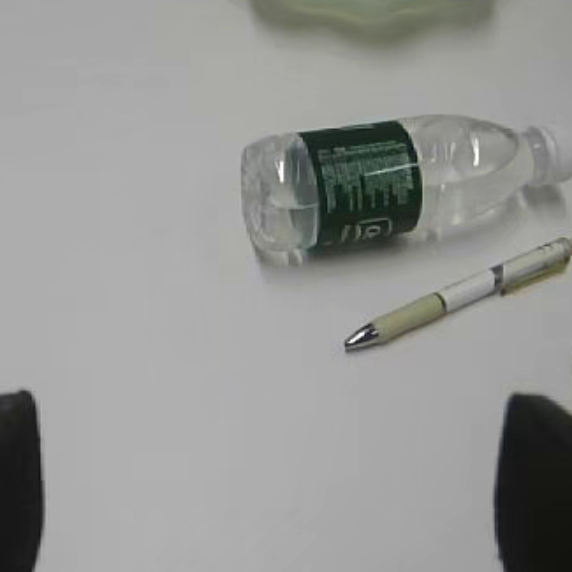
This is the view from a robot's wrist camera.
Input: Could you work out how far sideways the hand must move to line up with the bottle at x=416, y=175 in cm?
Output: right by 7.8 cm
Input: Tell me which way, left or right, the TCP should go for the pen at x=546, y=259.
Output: right
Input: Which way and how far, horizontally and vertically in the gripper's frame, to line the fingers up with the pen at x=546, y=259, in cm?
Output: right by 14.9 cm and down by 10.2 cm
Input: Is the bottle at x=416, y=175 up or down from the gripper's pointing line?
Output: down
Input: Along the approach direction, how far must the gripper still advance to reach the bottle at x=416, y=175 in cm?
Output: 30.4 cm
